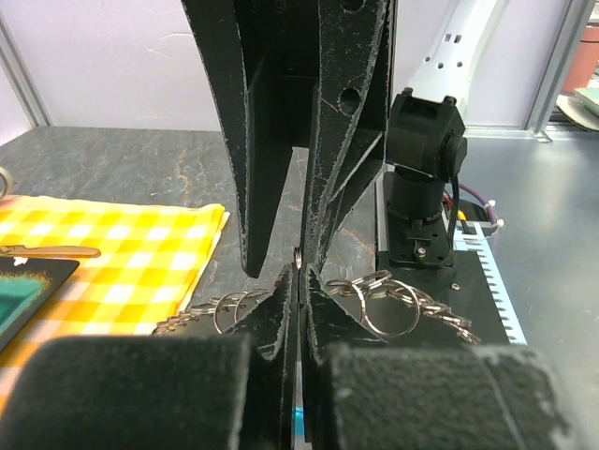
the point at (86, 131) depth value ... 29 in
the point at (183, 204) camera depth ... 20 in
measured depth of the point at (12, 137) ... 29 in
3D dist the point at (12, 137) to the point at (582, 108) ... 44 in
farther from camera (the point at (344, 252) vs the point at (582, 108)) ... The point at (582, 108)
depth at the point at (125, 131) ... 29 in
